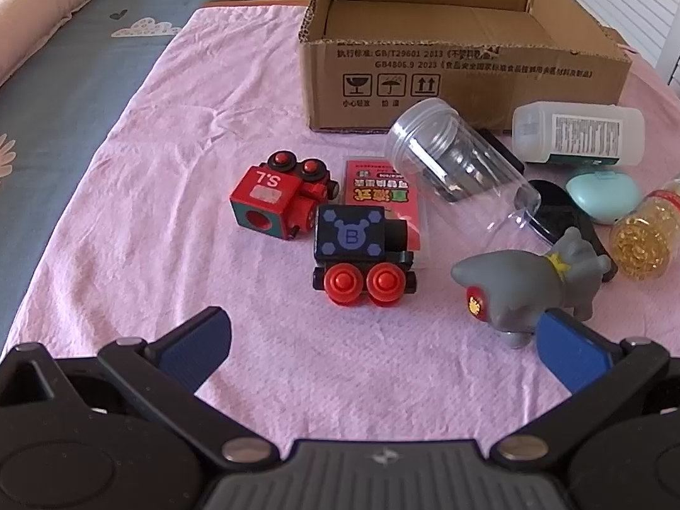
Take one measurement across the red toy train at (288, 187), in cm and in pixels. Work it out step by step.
Real span ≈ 5.5 cm
Edges: (256, 230), (311, 158)
Span in the image = sqrt((311 - 256)^2 + (230 - 158)^2) = 91 px
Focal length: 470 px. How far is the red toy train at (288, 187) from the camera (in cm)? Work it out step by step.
Distance = focal length * real span / span in the image = 470 * 5.5 / 91 = 28.4 cm
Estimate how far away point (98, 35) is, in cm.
65.4
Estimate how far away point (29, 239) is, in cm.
35.8
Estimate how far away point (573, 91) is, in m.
0.336
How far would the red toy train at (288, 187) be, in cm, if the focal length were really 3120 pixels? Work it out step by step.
Distance = focal length * real span / span in the image = 3120 * 5.5 / 91 = 188.6 cm
